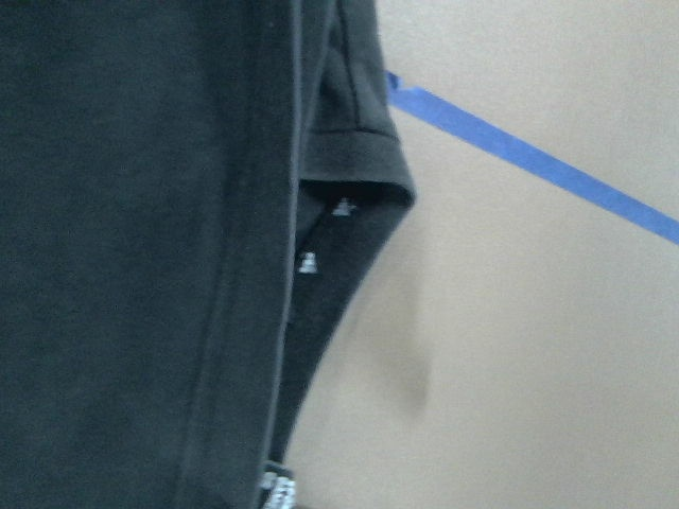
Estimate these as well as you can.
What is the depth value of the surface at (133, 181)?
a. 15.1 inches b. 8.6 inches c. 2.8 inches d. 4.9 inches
d
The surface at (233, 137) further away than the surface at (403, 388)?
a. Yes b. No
b
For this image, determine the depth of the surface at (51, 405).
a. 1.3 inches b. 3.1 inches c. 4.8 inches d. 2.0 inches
c
